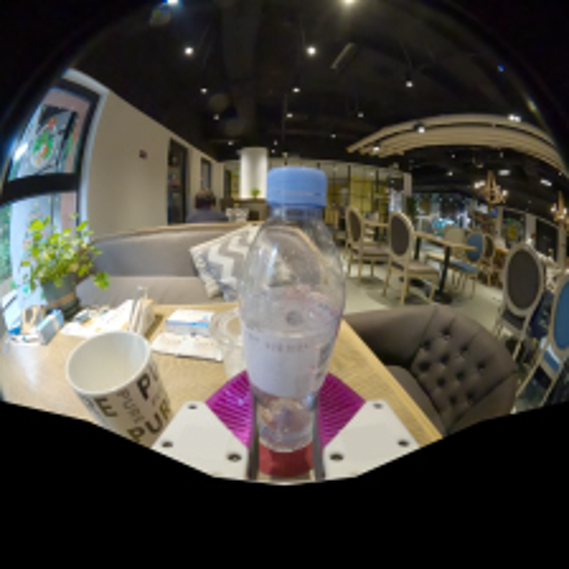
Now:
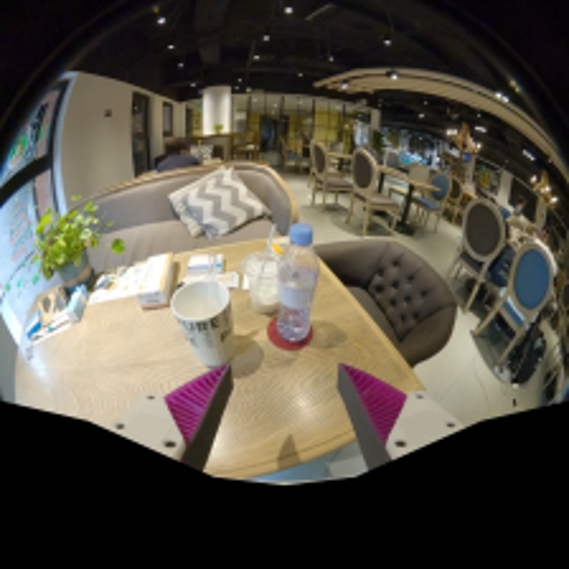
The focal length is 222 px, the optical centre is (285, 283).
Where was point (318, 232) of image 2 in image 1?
[352, 302]
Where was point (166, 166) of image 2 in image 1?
[193, 219]
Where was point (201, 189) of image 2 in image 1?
[224, 245]
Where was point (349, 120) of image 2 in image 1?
[383, 188]
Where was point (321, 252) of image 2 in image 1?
[354, 323]
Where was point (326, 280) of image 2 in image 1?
[359, 359]
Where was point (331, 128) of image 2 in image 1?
[366, 197]
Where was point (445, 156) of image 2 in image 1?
[475, 215]
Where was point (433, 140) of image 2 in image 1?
[462, 201]
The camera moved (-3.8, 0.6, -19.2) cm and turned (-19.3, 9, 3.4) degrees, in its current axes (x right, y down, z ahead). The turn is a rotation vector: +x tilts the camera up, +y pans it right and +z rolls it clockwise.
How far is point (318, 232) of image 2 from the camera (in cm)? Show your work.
Same point in image 1: (352, 302)
Lens distortion: small
With the camera's turn undone = (352, 302) rotated by (19.3, -9, -3.4) degrees = (315, 223)
Shift in y = 223 - 232 = -9 px, too small to triangulate
Depth by eye: about 249.8 cm
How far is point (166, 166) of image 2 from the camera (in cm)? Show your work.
Same point in image 1: (193, 219)
Lens distortion: too large to triangulate
Depth by eye: about 150.1 cm
